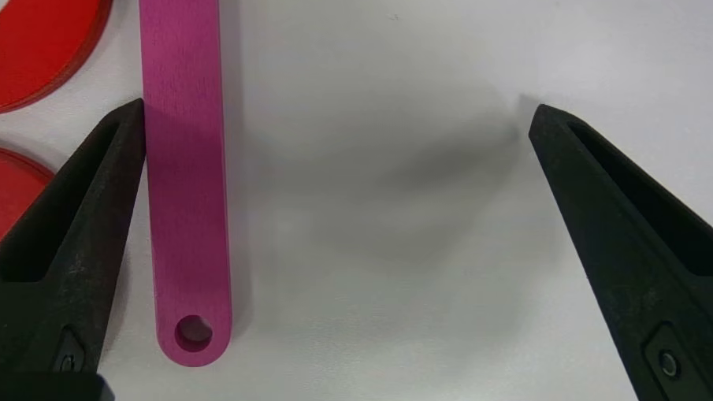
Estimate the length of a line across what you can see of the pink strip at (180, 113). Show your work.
Real size ≈ 1.7 cm
Endpoints: (145, 115), (223, 112)
Size in the image = √((223 - 145)² + (115 - 112)²) = 78 px
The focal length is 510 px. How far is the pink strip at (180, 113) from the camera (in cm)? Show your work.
Distance = focal length × real size / size in the image = 510 × 1.7 / 78 = 11.1 cm
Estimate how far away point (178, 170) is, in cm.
11.3
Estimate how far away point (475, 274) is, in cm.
12.6
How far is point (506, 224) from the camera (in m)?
0.126
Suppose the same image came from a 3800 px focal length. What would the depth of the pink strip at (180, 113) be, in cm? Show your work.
Distance = focal length × real size / size in the image = 3800 × 1.7 / 78 = 82.8 cm
